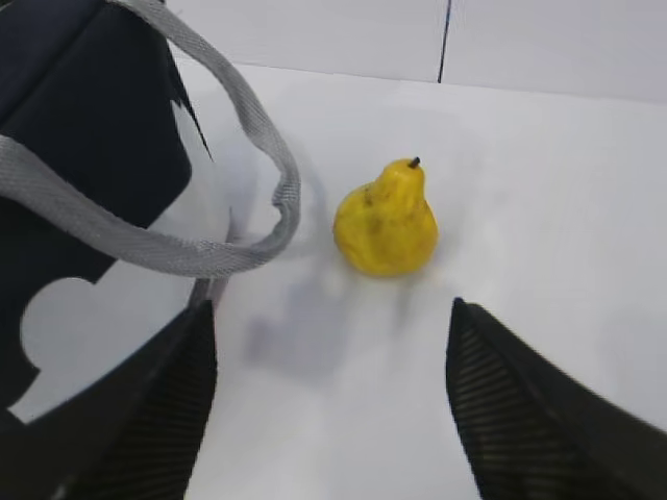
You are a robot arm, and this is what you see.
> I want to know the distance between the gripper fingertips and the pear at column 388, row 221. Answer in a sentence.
From the fingertips, the distance to the pear at column 388, row 221 comes to 221mm.
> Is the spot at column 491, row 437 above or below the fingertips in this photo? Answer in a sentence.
In the photo, the spot at column 491, row 437 is below the fingertips.
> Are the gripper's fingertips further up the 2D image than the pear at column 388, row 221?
No.
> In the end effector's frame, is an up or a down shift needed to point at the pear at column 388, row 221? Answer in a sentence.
In the end effector's frame, pointing straight at the pear at column 388, row 221 requires the gripper to move down.
